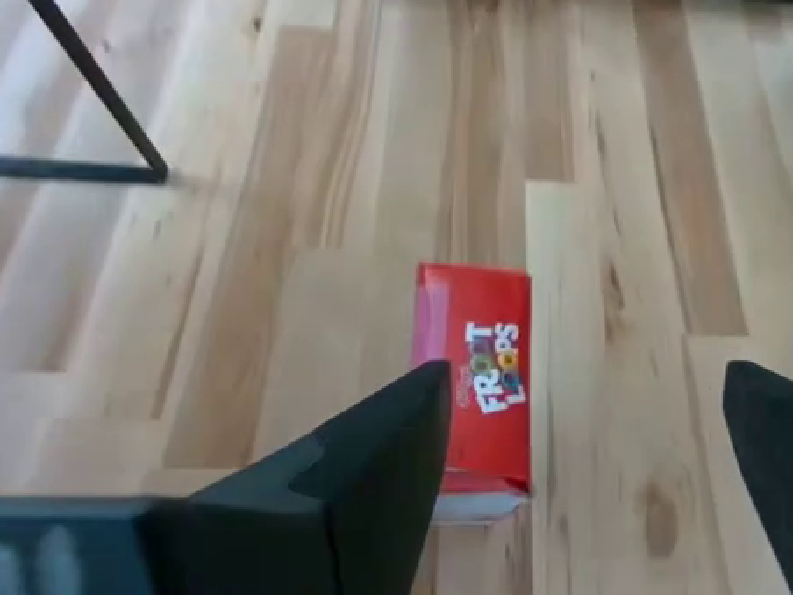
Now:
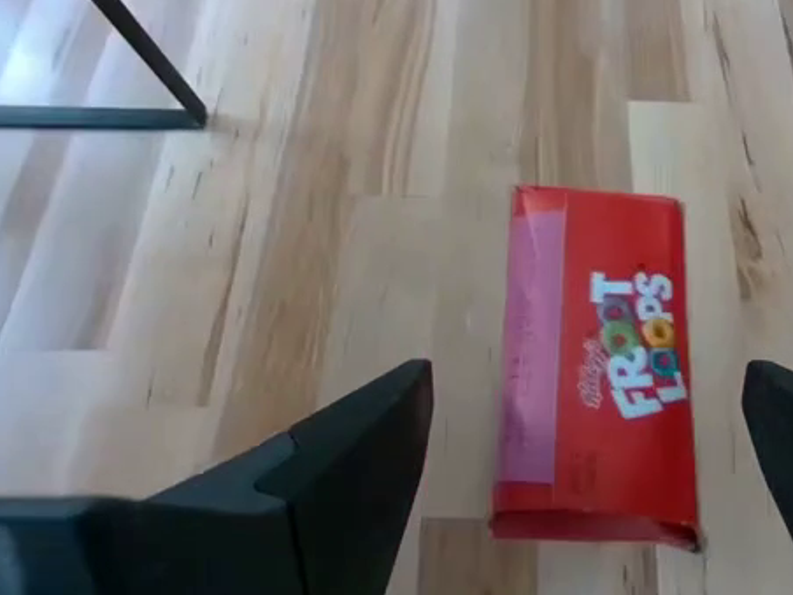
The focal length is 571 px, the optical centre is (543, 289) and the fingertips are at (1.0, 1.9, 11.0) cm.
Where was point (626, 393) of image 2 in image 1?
[485, 398]
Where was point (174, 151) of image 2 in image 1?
[136, 202]
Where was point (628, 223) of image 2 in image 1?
[493, 291]
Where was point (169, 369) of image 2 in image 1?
[126, 388]
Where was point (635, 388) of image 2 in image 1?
[491, 395]
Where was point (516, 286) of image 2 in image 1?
[418, 332]
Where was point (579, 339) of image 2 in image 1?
[457, 365]
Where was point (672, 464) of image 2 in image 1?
[513, 443]
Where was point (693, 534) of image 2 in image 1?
[527, 487]
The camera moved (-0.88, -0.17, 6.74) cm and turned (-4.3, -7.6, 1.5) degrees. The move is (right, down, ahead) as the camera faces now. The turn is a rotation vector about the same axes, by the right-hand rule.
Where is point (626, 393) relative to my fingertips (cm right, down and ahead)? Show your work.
Match in image 1: (485, 398)
Lens distortion: small
Corrected for the turn = (485, 398) rotated by (4.3, 7.6, -1.5) degrees = (563, 354)
Shift in x = 563 - 626 = -63 px
Pixels from centre = 563 - 543 = 20 px
Depth = (focal length × move right - pixels from centre × move ahead) / shift = (571 × (-0.88) - 20 × 6.74) / (-63) = (-502.48 - 134.8) / (-63) = -637.28 / (-63) = 10.1 cm
Right of the camera = (x - centre x) × depth / focal length = (626 - 543) × 10.1 / 571 = 1.5 cm
Down from the camera = (y - centre y) × depth / focal length = (393 - 289) × 10.1 / 571 = 1.8 cm
From the fingertips = (right, down, depth) - fingertips = (1.5, 1.8, 10.1) - (1.0, 1.9, 11.0) = (0.5, -0.1, -0.9) cm
Between the fingers? yes
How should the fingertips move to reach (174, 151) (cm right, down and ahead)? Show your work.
Match in image 1: (136, 202)
Lens distortion: small
Corrected for the turn = (136, 202) rotated by (4.3, 7.6, -1.5) degrees = (234, 175)
Shift in x = 234 - 174 = 60 px
Pixels from centre = 234 - 543 = -309 px
Depth = (focal length × move right - pixels from centre × move ahead) / shift = (571 × (-0.88) - (-309) × 6.74) / 60 = (-502.48 - (-2082.66)) / 60 = 1580.18 / 60 = 26.3 cm
Right of the camera ≈ -17.3 cm
Down from the camera ≈ -6.4 cm
From the fingertips = (right, down, depth) - fingertips = (-17.3, -6.4, 26.3) - (1.0, 1.9, 11.0) = (-18.3, -8.3, 15.3) cm
Between the fingers? no
